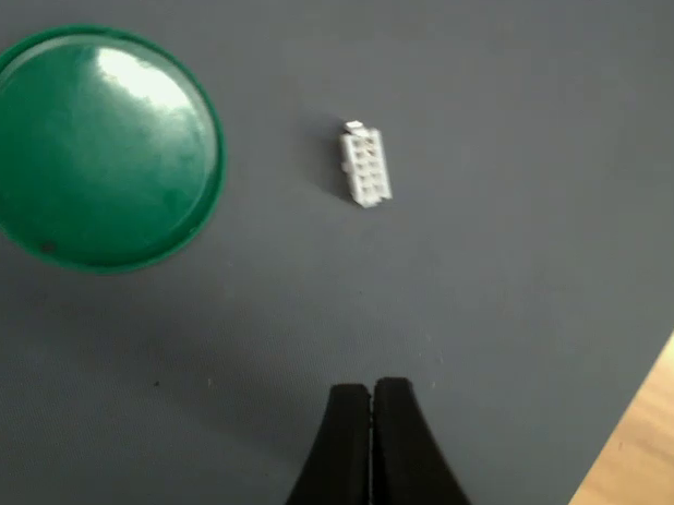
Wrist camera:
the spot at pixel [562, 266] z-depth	277 millimeters
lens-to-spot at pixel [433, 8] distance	252 millimeters
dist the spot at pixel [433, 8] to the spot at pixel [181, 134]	106 millimeters
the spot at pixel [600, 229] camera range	277 millimeters
